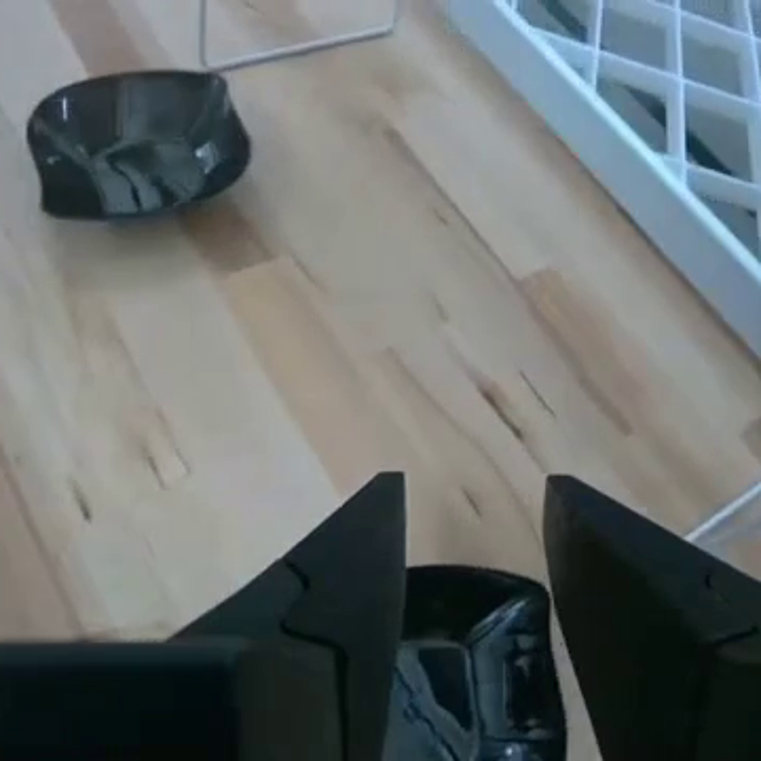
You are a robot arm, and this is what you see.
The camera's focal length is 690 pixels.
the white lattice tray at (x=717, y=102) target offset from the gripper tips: Right 3 in; up 2 in; forward 4 in.
